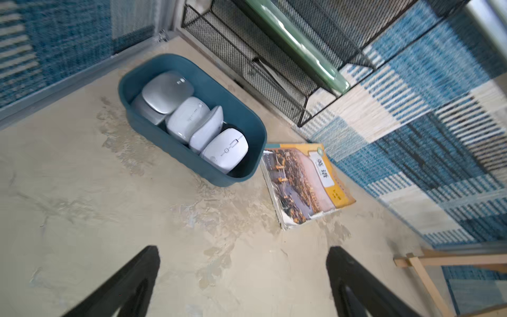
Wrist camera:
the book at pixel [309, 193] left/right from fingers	right 15.1 centimetres
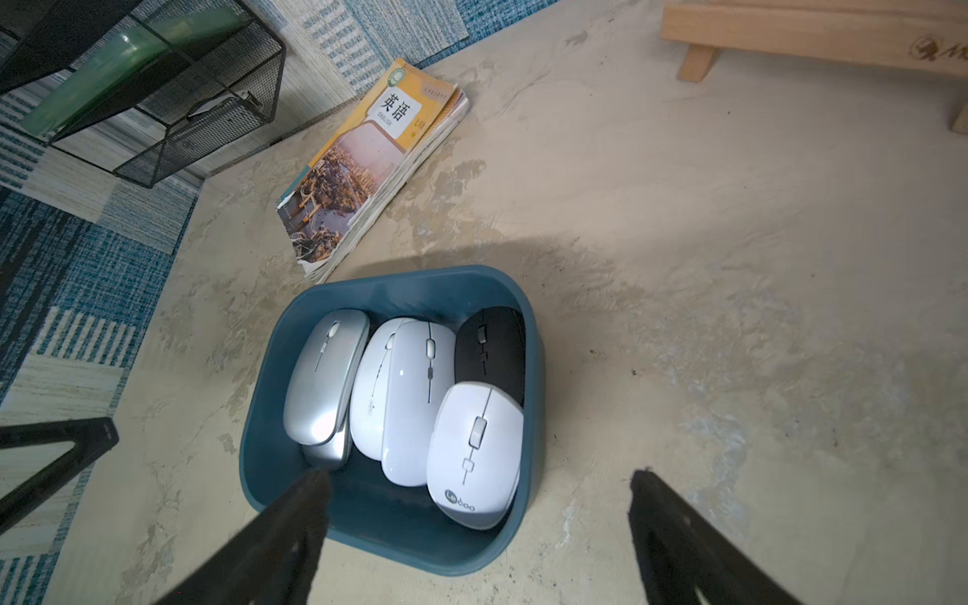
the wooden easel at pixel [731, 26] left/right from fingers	right 15.8 centimetres
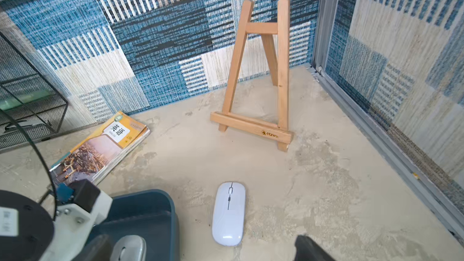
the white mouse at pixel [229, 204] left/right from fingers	right 4.7 centimetres
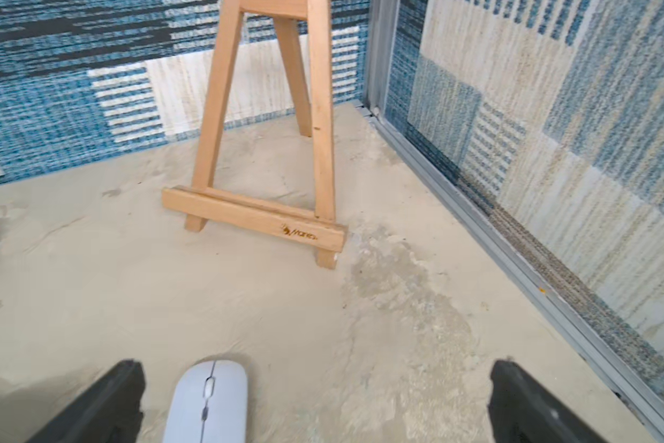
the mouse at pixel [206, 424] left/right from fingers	left 7.9 centimetres
